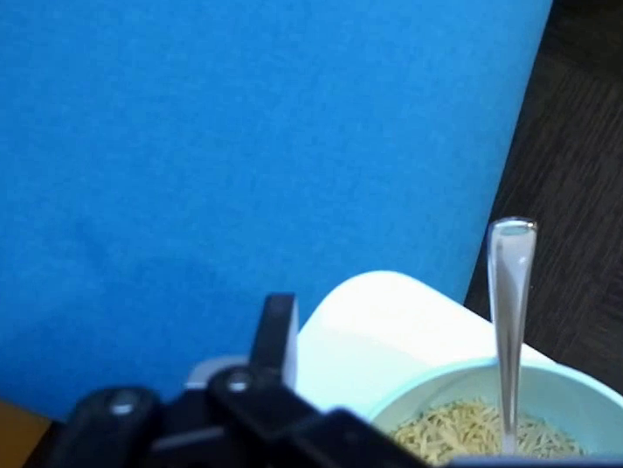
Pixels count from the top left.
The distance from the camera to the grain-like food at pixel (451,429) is 11 inches.
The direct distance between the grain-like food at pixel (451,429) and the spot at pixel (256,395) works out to 7 inches.
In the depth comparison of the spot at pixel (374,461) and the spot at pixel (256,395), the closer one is the spot at pixel (374,461).
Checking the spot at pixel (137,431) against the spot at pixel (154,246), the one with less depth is the spot at pixel (137,431).
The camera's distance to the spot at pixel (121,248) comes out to 20 inches.
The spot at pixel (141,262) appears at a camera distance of 20 inches.
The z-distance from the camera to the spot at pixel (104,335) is 20 inches.
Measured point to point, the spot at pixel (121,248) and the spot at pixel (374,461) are 18 inches apart.
